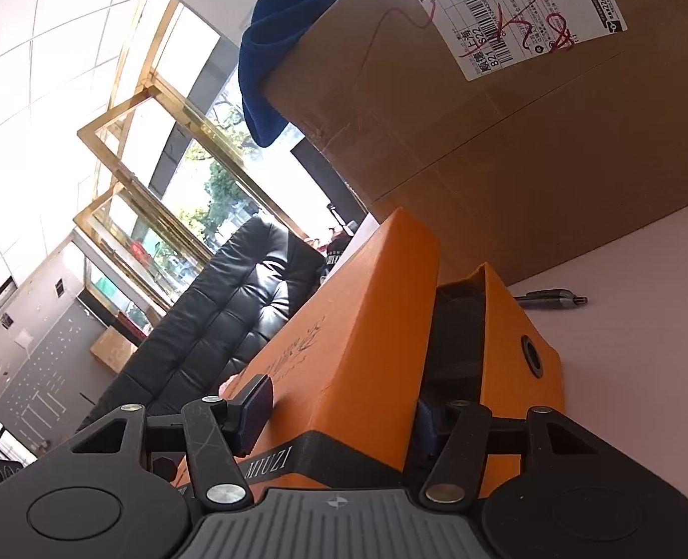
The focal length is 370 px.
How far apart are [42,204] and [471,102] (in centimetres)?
399.3

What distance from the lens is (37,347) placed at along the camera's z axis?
4663 mm

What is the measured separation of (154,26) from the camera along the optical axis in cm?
200.8

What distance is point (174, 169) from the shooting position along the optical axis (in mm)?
3448

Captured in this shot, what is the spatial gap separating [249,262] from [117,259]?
86.22 inches

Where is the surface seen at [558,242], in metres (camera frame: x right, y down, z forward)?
(0.186, -0.034, 0.284)

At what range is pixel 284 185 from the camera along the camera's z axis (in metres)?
2.744

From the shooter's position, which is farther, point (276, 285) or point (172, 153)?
point (172, 153)

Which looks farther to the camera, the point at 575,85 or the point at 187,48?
the point at 187,48

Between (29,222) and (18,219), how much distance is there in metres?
0.248

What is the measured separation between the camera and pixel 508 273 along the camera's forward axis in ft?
1.066

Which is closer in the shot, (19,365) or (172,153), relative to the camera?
(172,153)

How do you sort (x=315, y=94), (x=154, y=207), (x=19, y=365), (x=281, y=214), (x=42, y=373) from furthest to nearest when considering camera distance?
(x=42, y=373) → (x=19, y=365) → (x=281, y=214) → (x=154, y=207) → (x=315, y=94)

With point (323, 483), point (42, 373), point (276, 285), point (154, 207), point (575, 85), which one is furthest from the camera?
point (42, 373)

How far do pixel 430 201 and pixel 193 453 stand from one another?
0.276 m

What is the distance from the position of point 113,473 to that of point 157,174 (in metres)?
4.266

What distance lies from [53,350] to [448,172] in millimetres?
6931

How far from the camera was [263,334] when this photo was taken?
74.03 inches

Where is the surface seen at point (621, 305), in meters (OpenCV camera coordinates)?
(0.203, 0.016, 0.215)

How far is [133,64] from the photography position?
89.62 inches

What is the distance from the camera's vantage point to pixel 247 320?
1.884m

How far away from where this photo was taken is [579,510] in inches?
1.71

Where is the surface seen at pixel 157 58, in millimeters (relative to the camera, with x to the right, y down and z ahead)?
(-1405, -1704, 2212)
